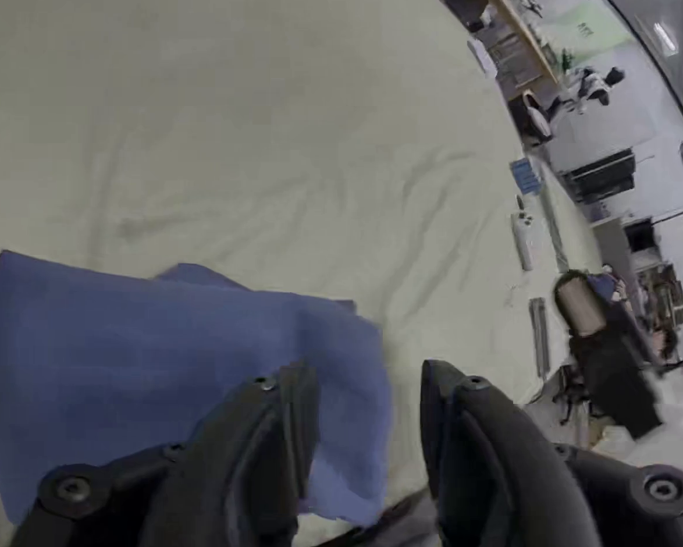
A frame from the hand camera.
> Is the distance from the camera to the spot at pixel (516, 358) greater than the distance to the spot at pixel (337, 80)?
Yep.
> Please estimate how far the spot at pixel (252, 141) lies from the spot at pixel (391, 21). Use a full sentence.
The actual distance between the spot at pixel (252, 141) and the spot at pixel (391, 21) is close to 45.4 cm.
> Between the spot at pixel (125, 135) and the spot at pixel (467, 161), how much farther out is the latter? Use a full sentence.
The extra depth of the spot at pixel (467, 161) over the spot at pixel (125, 135) is 34.2 cm.
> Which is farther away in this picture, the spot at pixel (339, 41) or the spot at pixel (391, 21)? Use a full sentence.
Checking the spot at pixel (339, 41) against the spot at pixel (391, 21), the farther from the camera turns out to be the spot at pixel (391, 21).
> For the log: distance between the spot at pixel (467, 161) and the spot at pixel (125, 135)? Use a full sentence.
distance from the spot at pixel (467, 161) to the spot at pixel (125, 135) is roughly 50.8 cm
